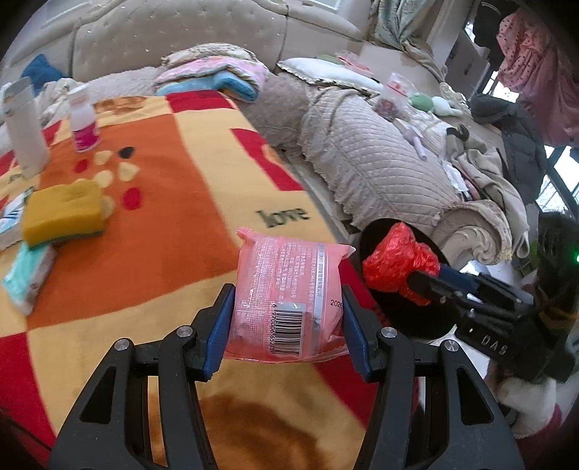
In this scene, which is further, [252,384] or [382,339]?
[252,384]

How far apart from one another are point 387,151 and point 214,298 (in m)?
0.823

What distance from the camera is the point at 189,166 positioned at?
0.248 metres

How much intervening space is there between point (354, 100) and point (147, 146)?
110.6cm

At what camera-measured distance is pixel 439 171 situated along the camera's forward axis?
28.93 inches

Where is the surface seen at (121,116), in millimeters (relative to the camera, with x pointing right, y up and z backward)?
(-319, 231, -294)

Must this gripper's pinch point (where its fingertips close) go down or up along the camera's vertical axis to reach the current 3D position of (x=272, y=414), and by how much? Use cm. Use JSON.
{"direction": "down", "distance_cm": 9.5}

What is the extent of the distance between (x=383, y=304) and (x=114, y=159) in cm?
38.9

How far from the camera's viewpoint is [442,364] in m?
0.055

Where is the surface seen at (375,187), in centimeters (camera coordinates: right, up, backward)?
(33.9, 18.8, -79.4)

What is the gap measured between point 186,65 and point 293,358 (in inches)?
43.07

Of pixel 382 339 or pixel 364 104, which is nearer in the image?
pixel 382 339

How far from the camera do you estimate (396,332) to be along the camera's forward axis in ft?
0.246

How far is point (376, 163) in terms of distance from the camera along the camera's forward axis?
2.551 ft

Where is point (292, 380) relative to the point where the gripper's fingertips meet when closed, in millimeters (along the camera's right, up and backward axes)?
(5, -74, -12)

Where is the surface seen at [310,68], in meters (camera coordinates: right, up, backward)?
(0.153, 1.065, -1.114)

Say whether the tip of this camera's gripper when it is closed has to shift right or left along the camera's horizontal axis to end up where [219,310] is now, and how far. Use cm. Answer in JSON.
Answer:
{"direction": "left", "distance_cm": 2.9}

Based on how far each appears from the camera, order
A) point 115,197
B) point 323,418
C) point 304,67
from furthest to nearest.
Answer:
1. point 304,67
2. point 115,197
3. point 323,418

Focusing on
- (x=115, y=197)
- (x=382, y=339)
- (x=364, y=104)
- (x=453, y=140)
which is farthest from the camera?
(x=364, y=104)

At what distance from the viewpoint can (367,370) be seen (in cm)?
6.4

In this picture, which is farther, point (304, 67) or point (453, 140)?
point (304, 67)

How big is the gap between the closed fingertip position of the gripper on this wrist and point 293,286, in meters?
0.027

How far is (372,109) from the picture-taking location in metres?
1.016

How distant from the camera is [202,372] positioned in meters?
0.063

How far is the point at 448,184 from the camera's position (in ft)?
2.327

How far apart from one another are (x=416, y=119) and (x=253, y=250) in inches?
48.05

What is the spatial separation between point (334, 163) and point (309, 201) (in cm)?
79.5
